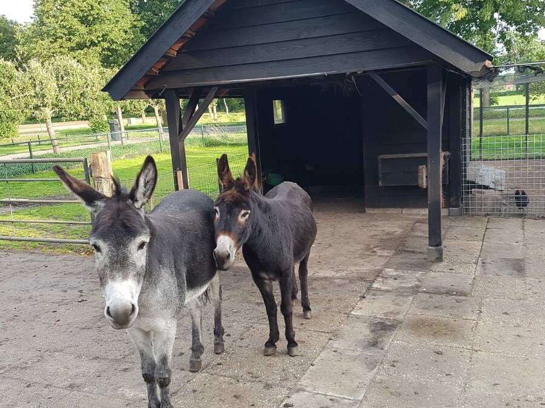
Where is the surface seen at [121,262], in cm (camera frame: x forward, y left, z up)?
(275, 83, -32)

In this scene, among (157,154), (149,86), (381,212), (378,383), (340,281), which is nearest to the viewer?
(378,383)

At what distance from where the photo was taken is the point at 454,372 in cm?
390

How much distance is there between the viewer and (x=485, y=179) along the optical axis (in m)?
10.2

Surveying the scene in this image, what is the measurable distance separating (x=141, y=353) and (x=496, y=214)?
7830 mm

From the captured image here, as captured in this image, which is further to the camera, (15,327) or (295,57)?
(295,57)

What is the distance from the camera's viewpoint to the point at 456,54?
240 inches

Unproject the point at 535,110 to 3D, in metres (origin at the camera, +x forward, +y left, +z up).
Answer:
(14.67, -7.72, 2.74)

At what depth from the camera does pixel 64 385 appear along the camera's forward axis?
4114mm

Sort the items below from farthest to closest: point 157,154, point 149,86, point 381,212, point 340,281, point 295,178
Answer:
point 157,154
point 295,178
point 381,212
point 149,86
point 340,281

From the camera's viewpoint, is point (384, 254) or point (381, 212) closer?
point (384, 254)

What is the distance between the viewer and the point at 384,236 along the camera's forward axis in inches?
329

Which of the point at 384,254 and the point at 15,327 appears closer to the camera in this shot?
the point at 15,327

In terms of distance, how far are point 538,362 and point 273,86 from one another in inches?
278

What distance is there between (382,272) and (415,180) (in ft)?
12.1

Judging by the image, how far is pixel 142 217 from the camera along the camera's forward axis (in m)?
3.04

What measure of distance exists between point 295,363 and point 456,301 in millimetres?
2155

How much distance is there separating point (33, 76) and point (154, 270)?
23949 mm

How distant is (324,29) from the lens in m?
7.12

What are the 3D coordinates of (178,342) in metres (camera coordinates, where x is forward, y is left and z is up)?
(4.85, 0.90, -1.34)

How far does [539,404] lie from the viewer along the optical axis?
340cm

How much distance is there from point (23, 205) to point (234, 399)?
11712mm

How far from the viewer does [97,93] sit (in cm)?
2599
